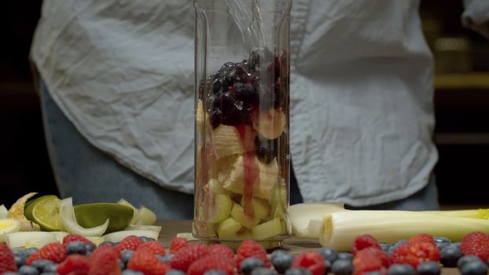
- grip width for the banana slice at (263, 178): 2.9 cm.
